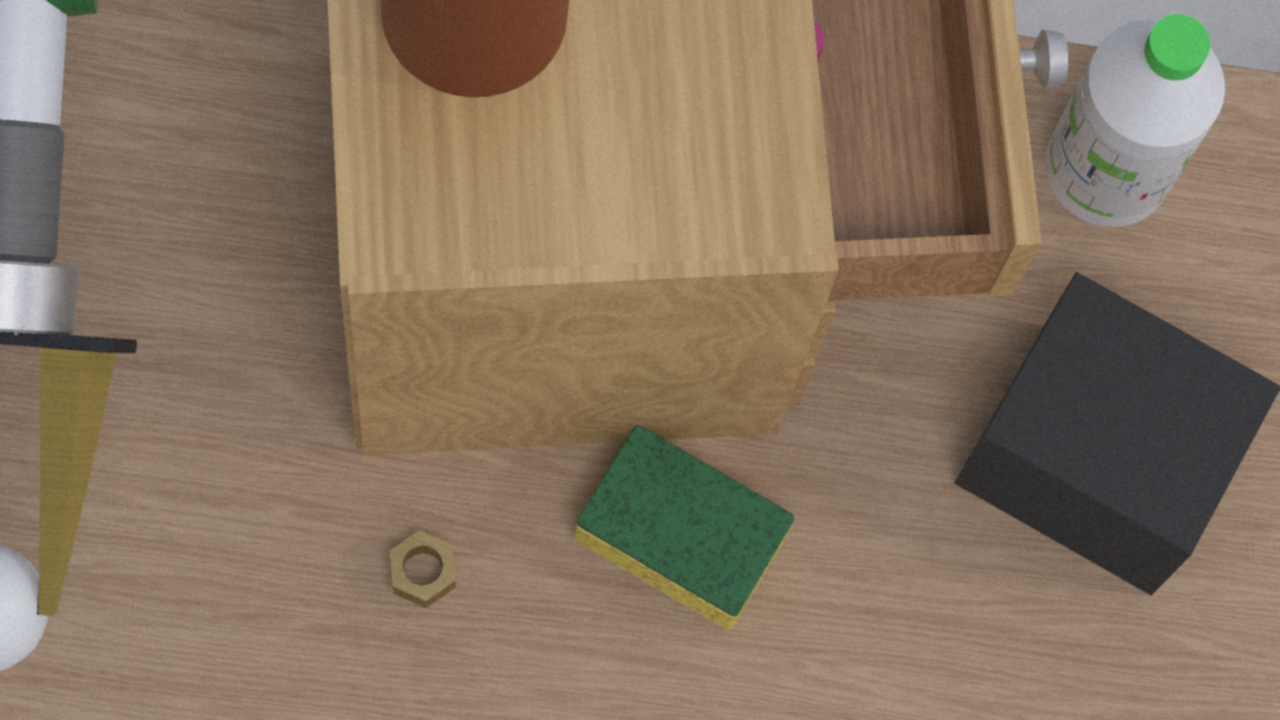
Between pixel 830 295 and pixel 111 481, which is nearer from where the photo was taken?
pixel 830 295

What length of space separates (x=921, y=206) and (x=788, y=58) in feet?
0.38

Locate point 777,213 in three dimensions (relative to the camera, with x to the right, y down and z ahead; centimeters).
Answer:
(6.1, -6.5, 137.4)

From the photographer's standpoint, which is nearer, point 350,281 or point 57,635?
point 350,281

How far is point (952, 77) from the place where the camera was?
1477 mm

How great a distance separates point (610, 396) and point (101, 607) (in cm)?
28.3

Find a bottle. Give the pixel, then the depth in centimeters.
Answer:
[1135,120], 154.4 centimeters

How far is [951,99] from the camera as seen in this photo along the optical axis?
58.36 inches

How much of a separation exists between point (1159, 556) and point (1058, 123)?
9.87 inches

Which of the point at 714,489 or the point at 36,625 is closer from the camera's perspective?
the point at 36,625

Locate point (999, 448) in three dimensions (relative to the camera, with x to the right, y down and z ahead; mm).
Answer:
(178, 44, 1532)

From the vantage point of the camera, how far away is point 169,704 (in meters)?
1.56

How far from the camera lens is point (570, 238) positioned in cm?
136.5

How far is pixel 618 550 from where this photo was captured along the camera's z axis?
5.129ft

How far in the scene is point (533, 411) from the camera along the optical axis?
1.55 meters

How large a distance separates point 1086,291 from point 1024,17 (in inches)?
37.75

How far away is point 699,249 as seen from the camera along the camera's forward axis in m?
1.37

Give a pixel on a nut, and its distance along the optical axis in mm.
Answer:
(422, 547), 1575 mm

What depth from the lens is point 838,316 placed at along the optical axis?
64.56 inches
